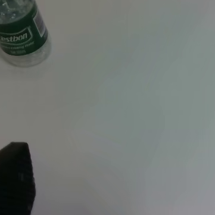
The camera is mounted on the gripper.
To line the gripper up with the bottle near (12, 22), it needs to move 14 centimetres to the left.
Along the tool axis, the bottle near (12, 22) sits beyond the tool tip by 26 centimetres.
